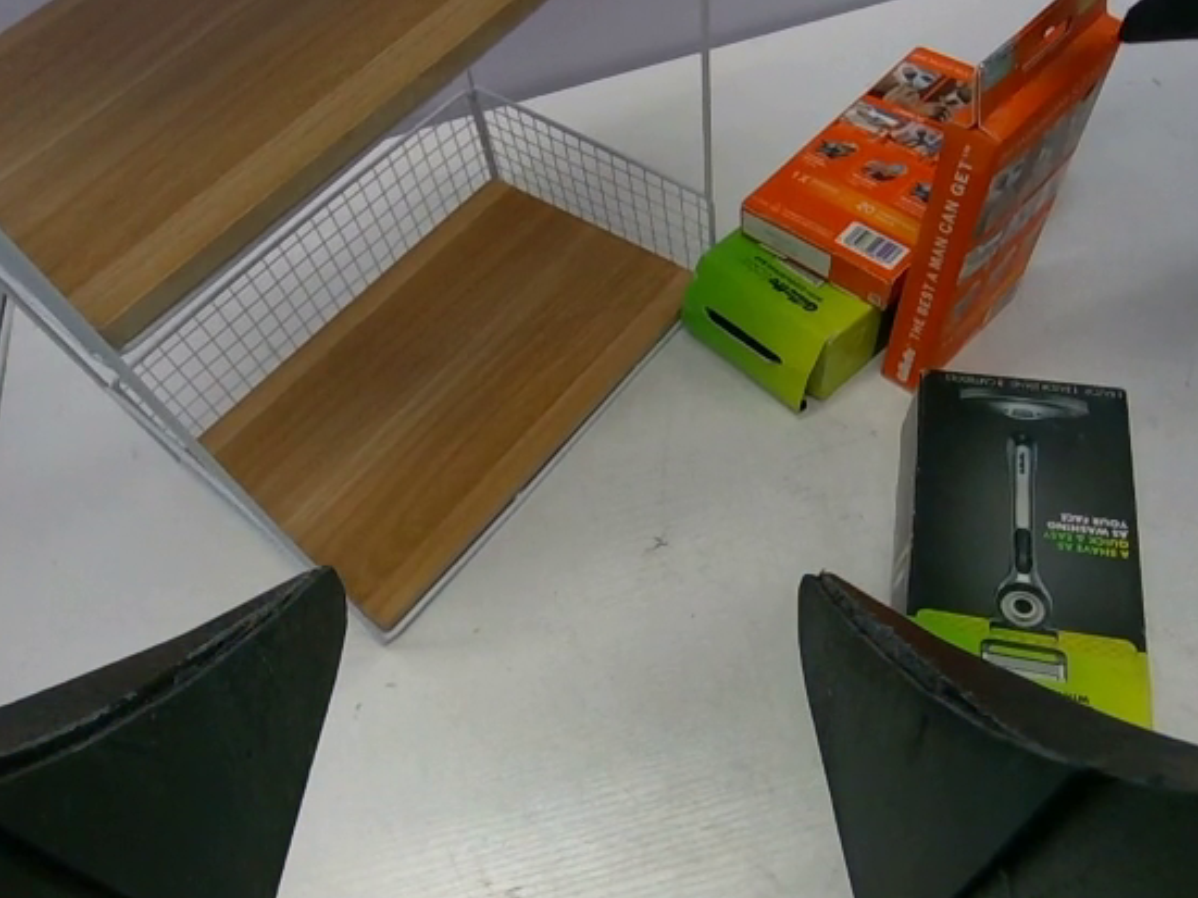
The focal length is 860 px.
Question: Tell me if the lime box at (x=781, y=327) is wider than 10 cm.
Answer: No.

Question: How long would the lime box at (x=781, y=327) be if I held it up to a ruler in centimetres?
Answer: 11.0 cm.

